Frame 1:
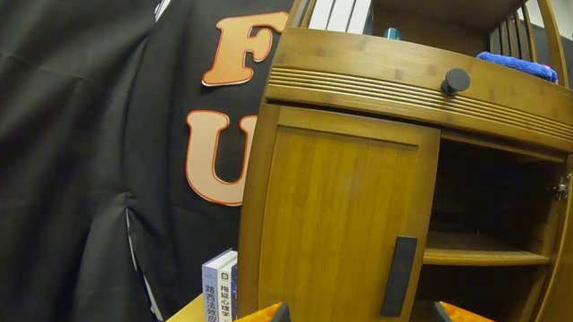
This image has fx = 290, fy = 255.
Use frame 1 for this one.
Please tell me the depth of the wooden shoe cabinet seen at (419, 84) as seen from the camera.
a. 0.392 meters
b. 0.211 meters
a.
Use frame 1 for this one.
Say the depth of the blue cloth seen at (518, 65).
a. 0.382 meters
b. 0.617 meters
a.
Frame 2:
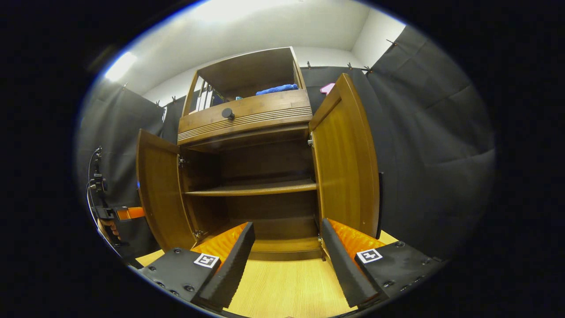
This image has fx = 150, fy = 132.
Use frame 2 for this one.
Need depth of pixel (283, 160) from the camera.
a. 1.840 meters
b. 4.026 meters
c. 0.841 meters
c.
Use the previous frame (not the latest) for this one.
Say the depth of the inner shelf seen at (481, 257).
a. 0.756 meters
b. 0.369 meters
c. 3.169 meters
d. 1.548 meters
b.
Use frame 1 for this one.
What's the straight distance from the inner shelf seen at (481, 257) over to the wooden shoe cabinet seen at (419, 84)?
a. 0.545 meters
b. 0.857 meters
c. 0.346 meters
c.
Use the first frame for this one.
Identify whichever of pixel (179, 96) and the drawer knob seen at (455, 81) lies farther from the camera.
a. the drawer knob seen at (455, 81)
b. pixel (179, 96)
b.
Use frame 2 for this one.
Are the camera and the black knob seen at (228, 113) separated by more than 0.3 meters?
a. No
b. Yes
b.
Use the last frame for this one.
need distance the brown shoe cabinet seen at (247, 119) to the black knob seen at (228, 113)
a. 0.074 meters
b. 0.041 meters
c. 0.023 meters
a.
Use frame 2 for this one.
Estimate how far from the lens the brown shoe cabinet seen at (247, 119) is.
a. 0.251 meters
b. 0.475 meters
b.
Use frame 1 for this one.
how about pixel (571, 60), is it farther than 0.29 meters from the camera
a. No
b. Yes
b.
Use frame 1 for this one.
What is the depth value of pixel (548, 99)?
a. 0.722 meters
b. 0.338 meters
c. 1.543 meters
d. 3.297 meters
b.
